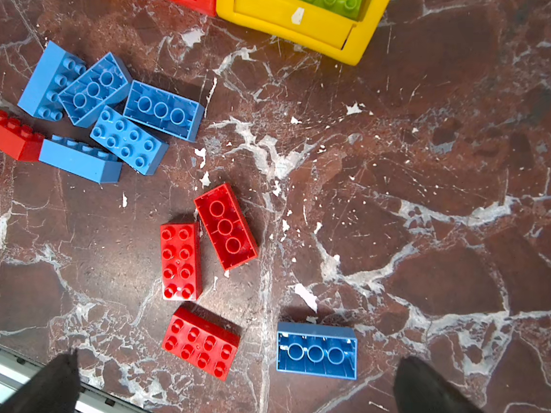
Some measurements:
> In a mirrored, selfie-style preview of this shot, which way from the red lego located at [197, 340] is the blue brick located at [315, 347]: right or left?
left
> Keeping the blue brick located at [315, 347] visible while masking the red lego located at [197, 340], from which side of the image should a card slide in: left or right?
left
